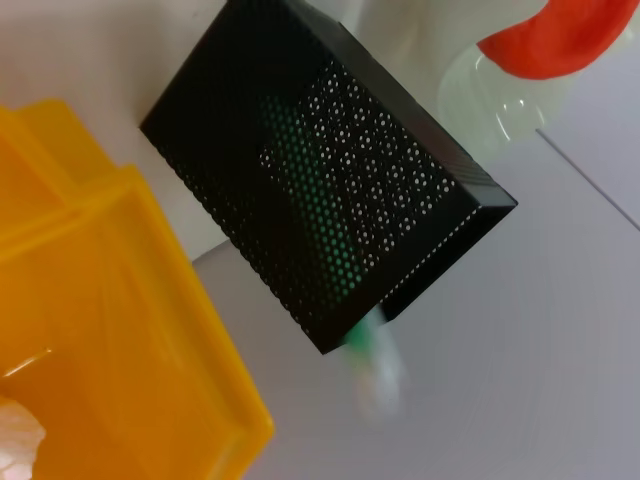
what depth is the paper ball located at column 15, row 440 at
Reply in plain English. 26.4 cm from the camera.
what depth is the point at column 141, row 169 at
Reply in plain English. 25.2 cm from the camera.
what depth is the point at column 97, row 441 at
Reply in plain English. 30.3 cm from the camera.
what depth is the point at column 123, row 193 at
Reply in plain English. 13.8 cm from the camera.
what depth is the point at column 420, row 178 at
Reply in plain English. 18.2 cm from the camera.
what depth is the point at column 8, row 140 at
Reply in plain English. 13.4 cm from the camera.
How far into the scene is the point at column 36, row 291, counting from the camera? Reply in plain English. 26.6 cm, roughly.
